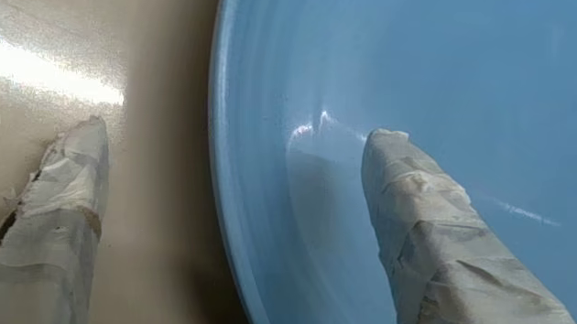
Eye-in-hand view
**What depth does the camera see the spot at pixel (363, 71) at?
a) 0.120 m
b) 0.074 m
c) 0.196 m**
a

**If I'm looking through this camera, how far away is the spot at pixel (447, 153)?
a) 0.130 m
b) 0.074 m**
a

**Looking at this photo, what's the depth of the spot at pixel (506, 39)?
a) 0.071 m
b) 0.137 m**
b

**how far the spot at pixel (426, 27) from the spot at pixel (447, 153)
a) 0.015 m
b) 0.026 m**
b

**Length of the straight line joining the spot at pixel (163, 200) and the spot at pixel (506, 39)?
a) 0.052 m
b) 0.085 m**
b

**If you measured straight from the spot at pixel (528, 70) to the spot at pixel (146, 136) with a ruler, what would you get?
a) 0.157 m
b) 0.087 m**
b

